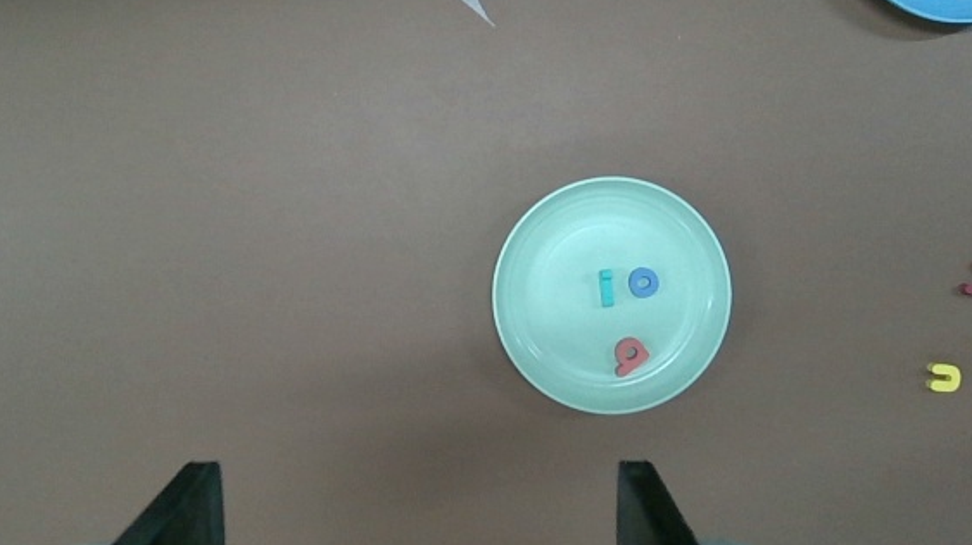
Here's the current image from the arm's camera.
Input: After a 200 mm push forward along its pointing axis, is the end effector still shy of the green plate at x=615, y=225? Answer in JSON.
Output: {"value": true}
Input: Aligning with the green plate at x=615, y=225. Lateral correction? Vertical correction (millimetres)? Answer in JSON. Positive means left and down.
Output: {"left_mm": -138, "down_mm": -25}
